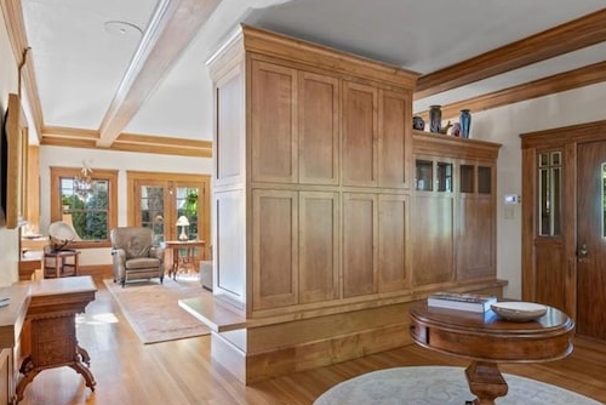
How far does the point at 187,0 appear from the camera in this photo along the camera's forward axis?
2575mm

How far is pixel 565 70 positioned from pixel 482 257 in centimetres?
217

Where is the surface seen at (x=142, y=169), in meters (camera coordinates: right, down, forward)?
(-3.43, -0.71, 8.66)

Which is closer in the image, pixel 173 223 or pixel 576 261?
pixel 576 261

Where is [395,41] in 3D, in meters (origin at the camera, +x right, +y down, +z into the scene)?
(0.81, -1.39, 3.48)

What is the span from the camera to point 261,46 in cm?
309

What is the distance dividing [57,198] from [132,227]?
160 cm

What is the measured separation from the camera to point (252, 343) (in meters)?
3.02

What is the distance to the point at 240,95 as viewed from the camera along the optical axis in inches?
123

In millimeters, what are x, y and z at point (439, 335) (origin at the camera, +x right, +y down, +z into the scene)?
(724, 705, 2082)

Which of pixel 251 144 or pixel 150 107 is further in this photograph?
pixel 150 107

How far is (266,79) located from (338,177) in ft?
3.27

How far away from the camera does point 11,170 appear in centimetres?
239

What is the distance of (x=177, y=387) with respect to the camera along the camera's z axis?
293 cm

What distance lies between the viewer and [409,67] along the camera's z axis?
408 centimetres

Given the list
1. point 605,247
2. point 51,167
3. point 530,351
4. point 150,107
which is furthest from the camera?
point 51,167

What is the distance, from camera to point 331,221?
3396mm

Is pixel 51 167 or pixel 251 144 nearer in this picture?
pixel 251 144

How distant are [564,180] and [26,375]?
5121 mm

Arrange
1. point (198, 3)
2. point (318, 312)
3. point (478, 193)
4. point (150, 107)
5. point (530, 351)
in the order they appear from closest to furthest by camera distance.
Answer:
point (530, 351) < point (198, 3) < point (318, 312) < point (478, 193) < point (150, 107)

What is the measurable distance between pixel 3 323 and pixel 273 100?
224cm

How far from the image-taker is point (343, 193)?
11.4 ft

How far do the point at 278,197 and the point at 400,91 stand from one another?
1.69 metres
